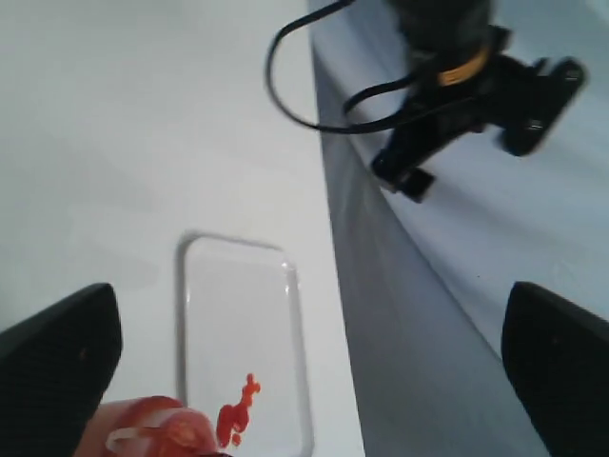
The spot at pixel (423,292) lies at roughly 1.220 m from the camera.
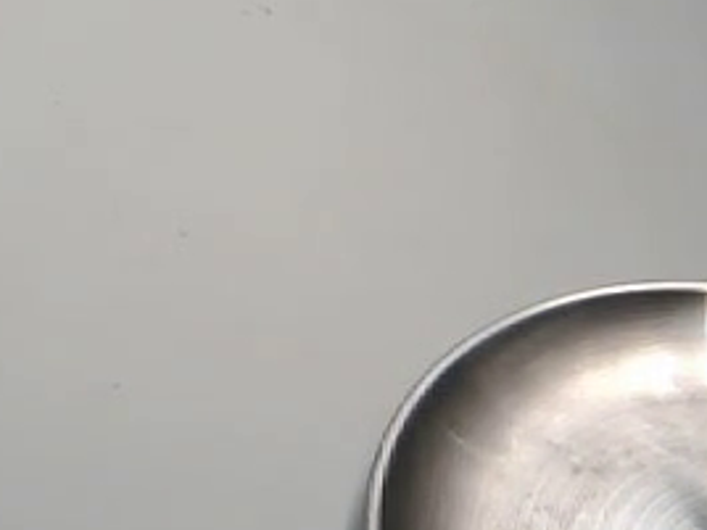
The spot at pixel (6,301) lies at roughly 0.418 m from the camera.
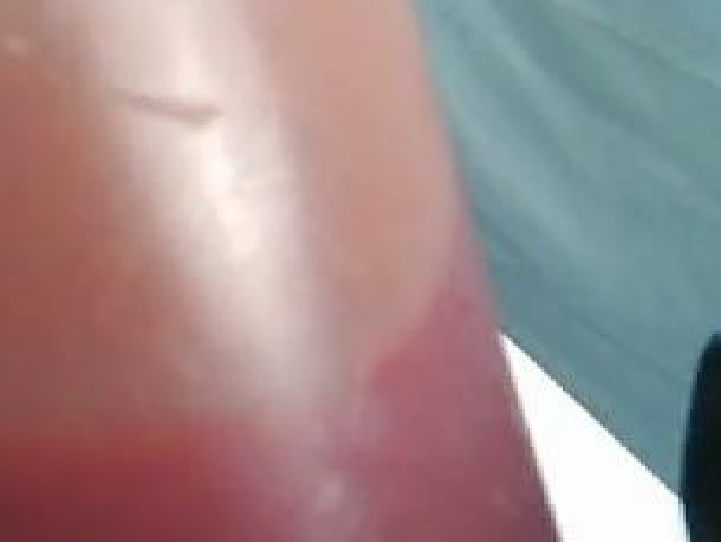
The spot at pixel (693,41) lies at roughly 0.917 m from the camera.
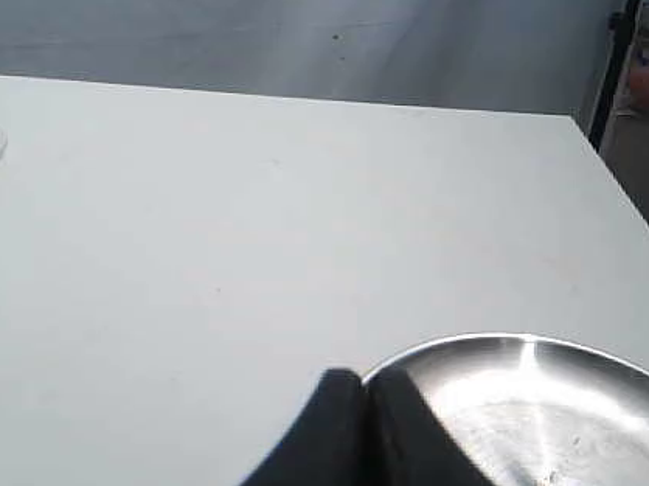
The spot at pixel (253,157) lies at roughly 0.601 m from the camera.
